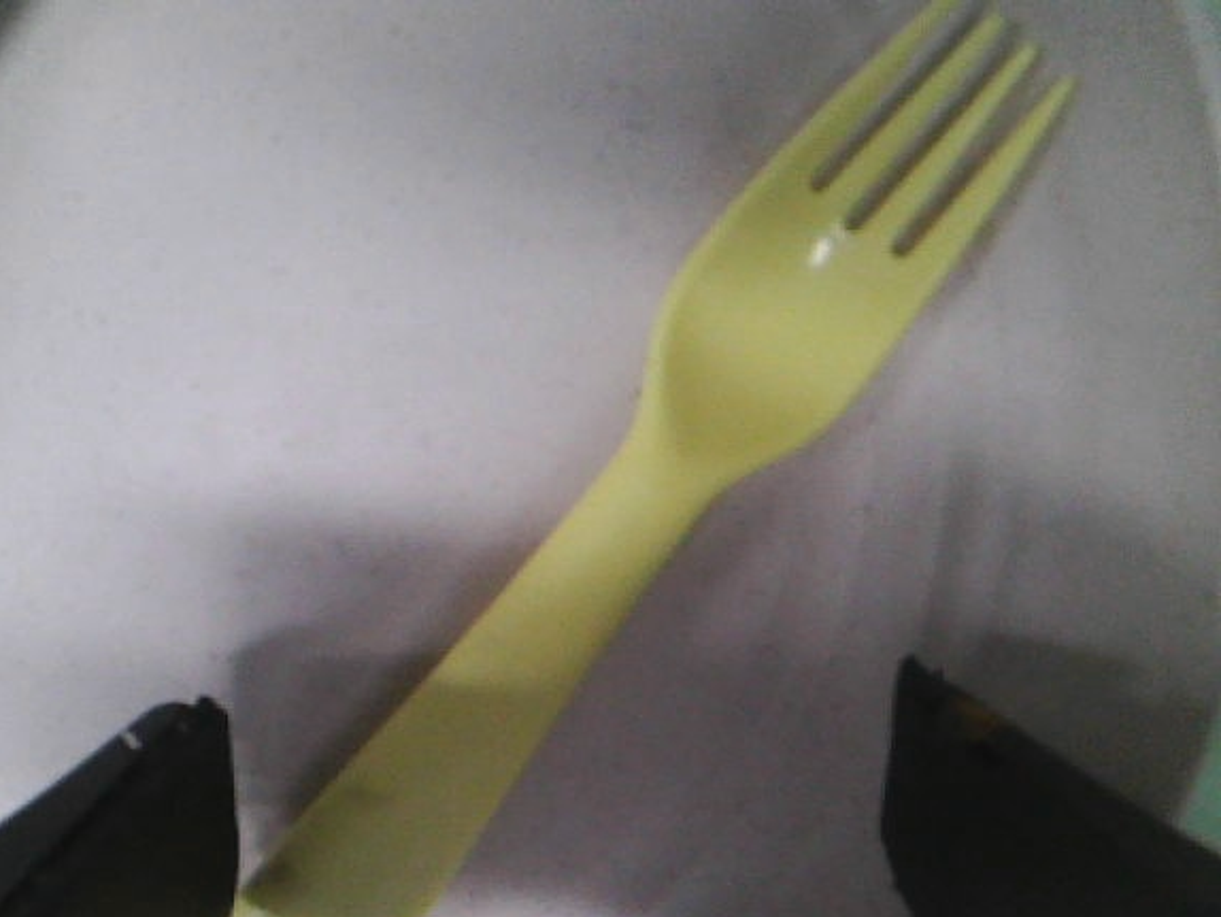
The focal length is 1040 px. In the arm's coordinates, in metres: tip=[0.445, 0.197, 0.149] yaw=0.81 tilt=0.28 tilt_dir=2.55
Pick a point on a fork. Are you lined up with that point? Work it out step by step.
Fork: at (788, 307)
Where the gripper would land: (565, 724)
Error right in the image ≈ 0.026 m
Error up in the image ≈ 0.051 m
Image right, in the arm's axes = (cos(yaw), sin(yaw)) = (cos(0.81), sin(0.81)) = (0.689, 0.724)
Image up, in the arm's axes = (-sin(yaw), cos(yaw)) = (-0.724, 0.689)
Move = error right × image right + error up × image up = 0.026 × (0.689, 0.724) + 0.051 × (-0.724, 0.689) = (-0.019, 0.054) m
Target = tip + move = (0.445, 0.197) + (-0.019, 0.054) = (0.426, 0.251) m
Length of the move = √((-0.019)² + 0.054²) = 0.057 m
Lined up (within 0.02 m)? 0.057 ≥ 0.02, so no
